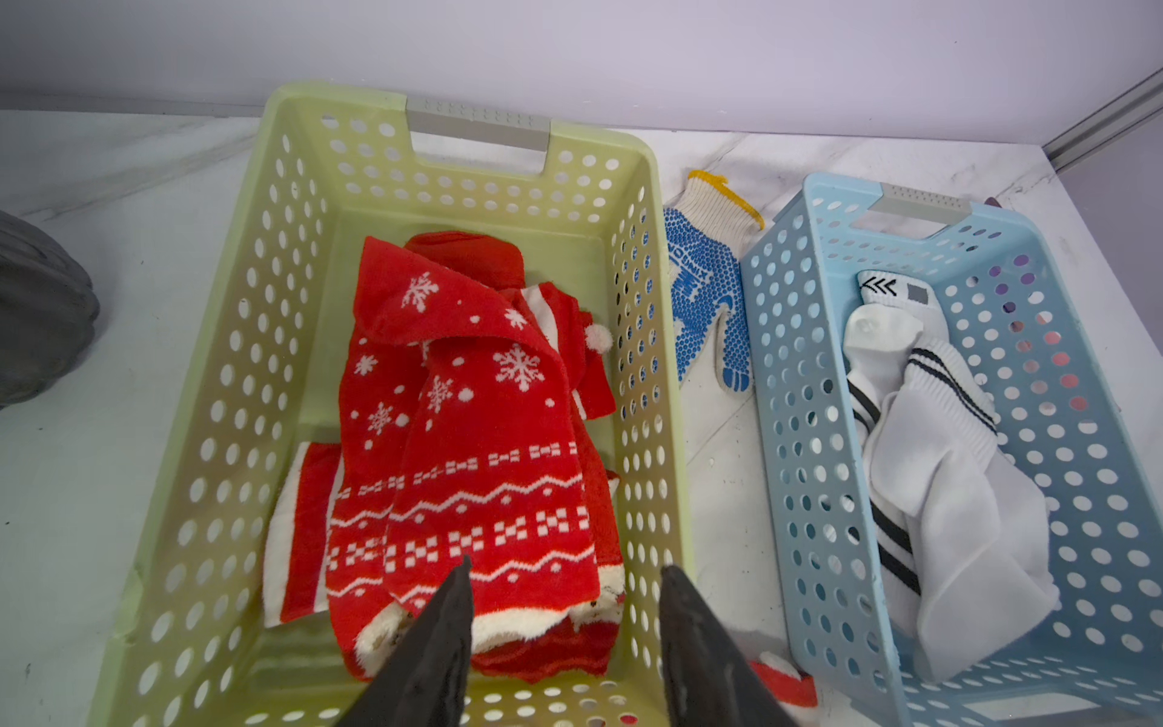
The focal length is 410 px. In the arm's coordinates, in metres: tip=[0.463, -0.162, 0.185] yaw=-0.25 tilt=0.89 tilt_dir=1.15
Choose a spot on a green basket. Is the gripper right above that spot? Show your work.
Green basket: pixel (635, 264)
Where the gripper would land: (535, 570)
Gap right in the image ≈ 0.060 m
Gap up in the image ≈ 0.158 m
Image right, in the arm's axes = (cos(yaw), sin(yaw)) = (cos(-0.25), sin(-0.25)) = (0.969, -0.247)
Image up, in the arm's axes = (-sin(yaw), cos(yaw)) = (0.247, 0.969)
Move = gap right × image right + gap up × image up = 0.060 × (0.969, -0.247) + 0.158 × (0.247, 0.969) = (0.097, 0.138) m
Goal = tip + move = (0.463, -0.162) + (0.097, 0.138) = (0.560, -0.024) m
Distance to move = √(0.097² + 0.138²) = 0.169 m
Lined up (within 0.02 m)? 0.169 ≥ 0.02, so no
